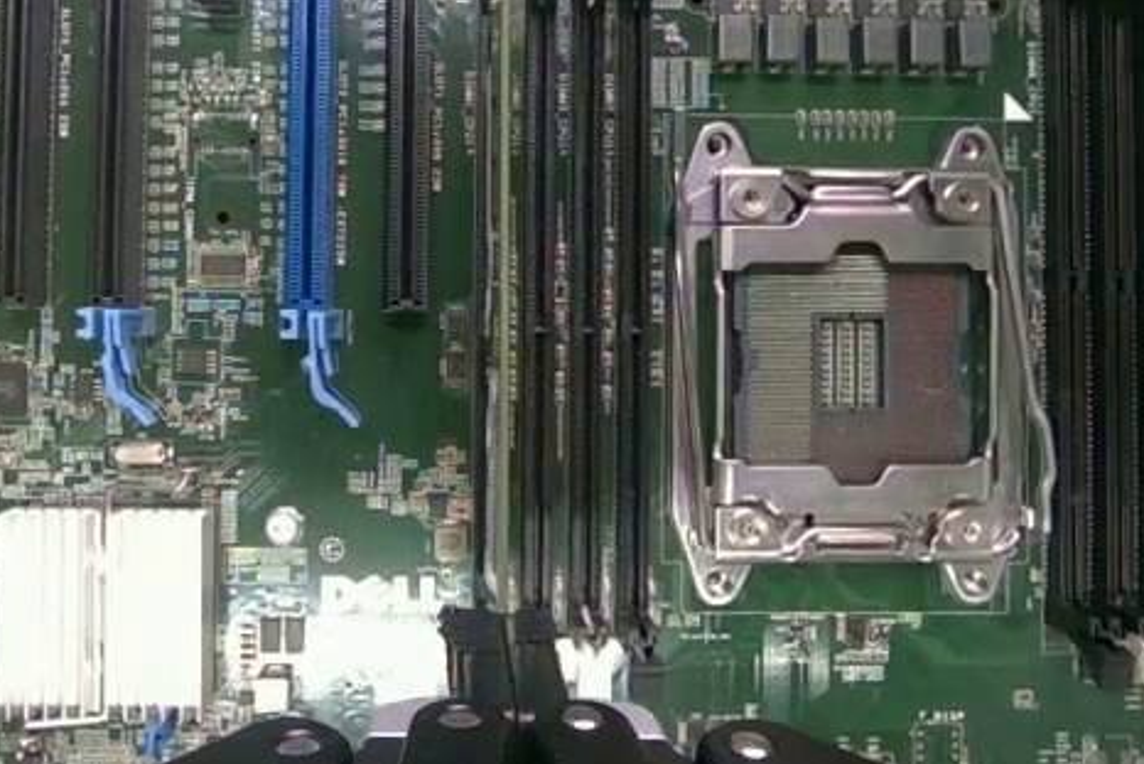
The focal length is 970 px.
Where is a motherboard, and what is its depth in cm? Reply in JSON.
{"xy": [536, 146], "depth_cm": 21.0}
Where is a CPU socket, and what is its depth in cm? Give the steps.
Position in the image: (858, 416)
Edges: (861, 170), (861, 561)
Span in pixels = 561 − 170 = 391 px
Real span ≈ 8.4 cm
Depth = focal length × real span ÷ span in pixels = 970 × 8.4 ÷ 391 = 20.8 cm
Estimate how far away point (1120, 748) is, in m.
0.208
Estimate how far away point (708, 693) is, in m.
0.207
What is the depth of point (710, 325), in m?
0.208
